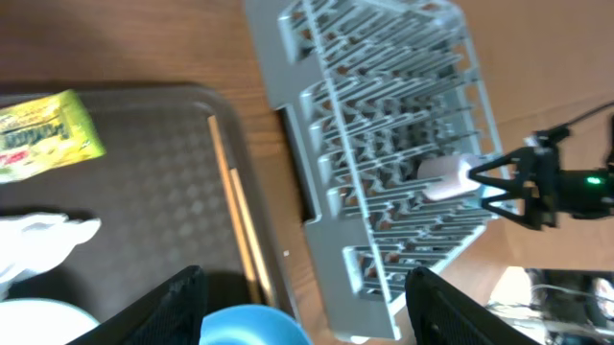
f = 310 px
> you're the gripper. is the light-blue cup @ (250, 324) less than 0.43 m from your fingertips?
Yes
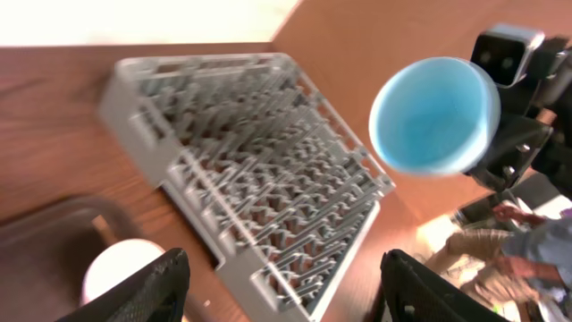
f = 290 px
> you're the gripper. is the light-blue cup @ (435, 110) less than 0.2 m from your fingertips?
Yes
